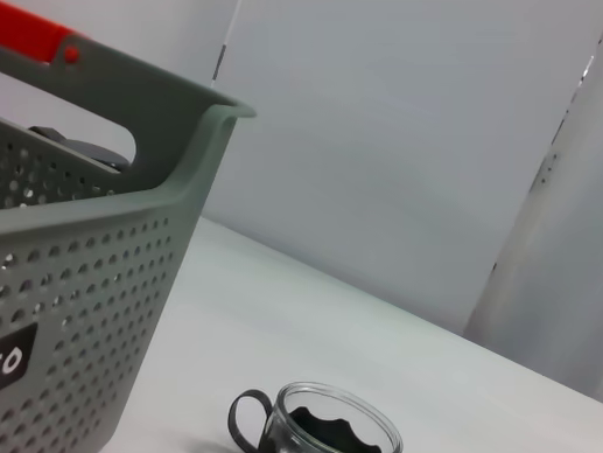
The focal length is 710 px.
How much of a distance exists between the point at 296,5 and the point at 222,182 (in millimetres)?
230

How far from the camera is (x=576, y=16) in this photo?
0.78 meters

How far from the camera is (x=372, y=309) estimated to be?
2.561 ft

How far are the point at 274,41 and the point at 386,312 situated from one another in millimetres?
344

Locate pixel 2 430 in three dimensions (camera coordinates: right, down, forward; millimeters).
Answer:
(-102, 70, 243)

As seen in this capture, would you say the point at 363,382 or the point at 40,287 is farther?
the point at 363,382

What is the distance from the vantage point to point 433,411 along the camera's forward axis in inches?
22.87

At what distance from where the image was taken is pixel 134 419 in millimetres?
413

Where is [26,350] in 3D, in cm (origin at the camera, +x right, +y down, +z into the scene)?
(-9.1, 4.1, 23.5)

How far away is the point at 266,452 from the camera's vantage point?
0.39 metres

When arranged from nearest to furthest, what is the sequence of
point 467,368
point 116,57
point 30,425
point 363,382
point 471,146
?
point 30,425, point 116,57, point 363,382, point 467,368, point 471,146

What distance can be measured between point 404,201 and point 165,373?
0.44 metres

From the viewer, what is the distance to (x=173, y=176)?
11.44 inches

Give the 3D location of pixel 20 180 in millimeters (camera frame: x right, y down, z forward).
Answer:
(-161, -26, 407)

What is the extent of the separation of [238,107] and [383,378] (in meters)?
0.35

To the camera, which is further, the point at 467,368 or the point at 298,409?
the point at 467,368

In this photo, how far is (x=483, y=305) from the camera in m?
0.86

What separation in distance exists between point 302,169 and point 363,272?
5.73 inches

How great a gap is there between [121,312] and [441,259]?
59.6 centimetres

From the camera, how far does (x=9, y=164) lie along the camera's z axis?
0.41 meters

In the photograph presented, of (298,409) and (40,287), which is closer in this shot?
(40,287)

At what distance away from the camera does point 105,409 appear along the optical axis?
33.7 centimetres

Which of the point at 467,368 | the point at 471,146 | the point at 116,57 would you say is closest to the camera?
the point at 116,57
